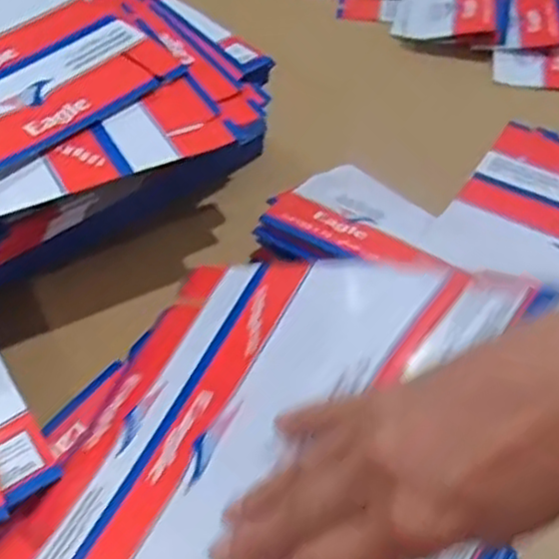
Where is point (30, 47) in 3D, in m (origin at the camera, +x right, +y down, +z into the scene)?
(-0.204, -0.189, 0.602)

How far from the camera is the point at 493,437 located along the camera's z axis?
8.84 inches

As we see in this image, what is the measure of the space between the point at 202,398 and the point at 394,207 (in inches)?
11.93

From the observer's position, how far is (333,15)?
0.914 m

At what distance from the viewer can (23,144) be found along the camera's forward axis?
0.532 metres

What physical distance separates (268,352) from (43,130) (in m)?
0.274

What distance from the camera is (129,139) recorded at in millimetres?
548

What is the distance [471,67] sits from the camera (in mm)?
843

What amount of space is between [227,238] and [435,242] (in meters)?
0.179

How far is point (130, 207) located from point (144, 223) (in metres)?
0.021

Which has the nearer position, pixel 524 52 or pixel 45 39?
pixel 45 39

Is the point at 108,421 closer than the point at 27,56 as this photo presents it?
Yes

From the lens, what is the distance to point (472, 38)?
32.85 inches

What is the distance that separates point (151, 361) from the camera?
480mm

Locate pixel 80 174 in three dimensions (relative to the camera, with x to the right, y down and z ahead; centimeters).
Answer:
(-14.1, -7.4, 51.7)

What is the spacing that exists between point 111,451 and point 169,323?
0.313 ft

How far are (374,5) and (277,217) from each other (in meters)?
0.440

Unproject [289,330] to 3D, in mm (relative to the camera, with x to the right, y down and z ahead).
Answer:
(5, 27, 385)

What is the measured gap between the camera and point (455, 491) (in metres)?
0.220

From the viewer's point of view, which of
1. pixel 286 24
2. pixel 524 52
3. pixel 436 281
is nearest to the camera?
pixel 436 281

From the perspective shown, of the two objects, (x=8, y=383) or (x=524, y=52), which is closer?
(x=8, y=383)

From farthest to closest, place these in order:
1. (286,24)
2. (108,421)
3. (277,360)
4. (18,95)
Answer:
(286,24) → (18,95) → (108,421) → (277,360)

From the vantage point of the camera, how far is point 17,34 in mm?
612
